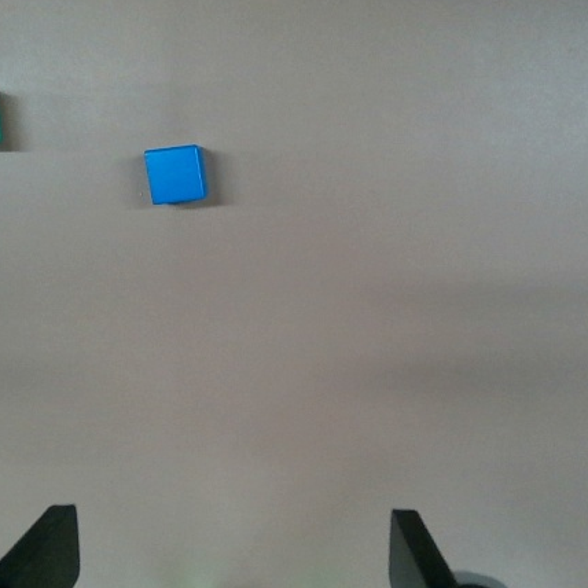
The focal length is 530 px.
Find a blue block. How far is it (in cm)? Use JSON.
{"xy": [176, 168], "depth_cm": 47.9}
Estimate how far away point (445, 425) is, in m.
0.62
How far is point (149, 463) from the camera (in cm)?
63.1
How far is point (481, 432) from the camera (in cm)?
62.9
